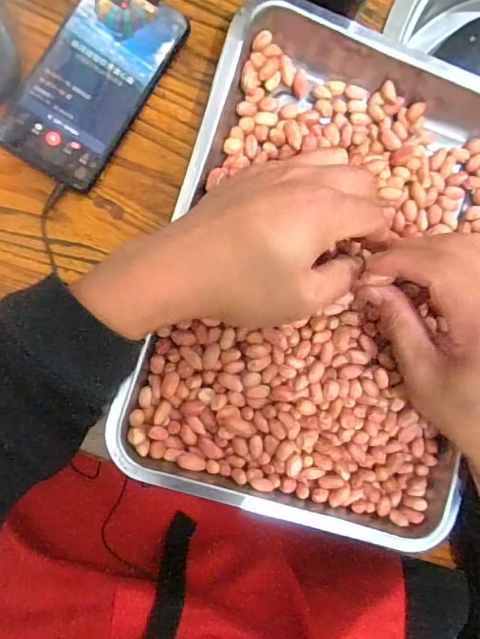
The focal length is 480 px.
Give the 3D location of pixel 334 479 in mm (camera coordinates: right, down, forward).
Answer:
(69, 117, 343)

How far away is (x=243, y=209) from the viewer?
0.857ft

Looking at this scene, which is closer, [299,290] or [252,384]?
[299,290]

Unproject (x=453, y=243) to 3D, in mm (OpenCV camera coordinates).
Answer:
(116, -40, 270)

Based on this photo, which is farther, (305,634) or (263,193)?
(305,634)

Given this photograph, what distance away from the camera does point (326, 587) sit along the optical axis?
54.8 cm

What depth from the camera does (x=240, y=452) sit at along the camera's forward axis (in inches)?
13.22

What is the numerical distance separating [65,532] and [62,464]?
223 millimetres

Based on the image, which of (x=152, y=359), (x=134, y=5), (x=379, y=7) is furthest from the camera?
(x=379, y=7)

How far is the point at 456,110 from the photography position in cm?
40.7

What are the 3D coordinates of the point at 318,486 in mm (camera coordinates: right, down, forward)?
(58, 122, 343)

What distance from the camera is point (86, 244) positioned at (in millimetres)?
354

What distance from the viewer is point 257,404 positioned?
0.338 meters

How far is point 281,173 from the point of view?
0.278 metres

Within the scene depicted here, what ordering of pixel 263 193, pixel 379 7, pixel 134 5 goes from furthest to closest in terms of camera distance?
pixel 379 7 > pixel 134 5 > pixel 263 193

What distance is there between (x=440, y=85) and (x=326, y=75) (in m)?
0.091

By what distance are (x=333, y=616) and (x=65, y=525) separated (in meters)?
0.324

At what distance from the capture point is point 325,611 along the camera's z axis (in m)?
0.535

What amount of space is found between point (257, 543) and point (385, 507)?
0.868 ft

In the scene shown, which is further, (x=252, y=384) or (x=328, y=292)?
(x=252, y=384)

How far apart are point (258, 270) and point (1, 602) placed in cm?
46.6

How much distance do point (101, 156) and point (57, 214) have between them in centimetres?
5.2

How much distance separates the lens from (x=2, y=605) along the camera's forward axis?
1.556 feet
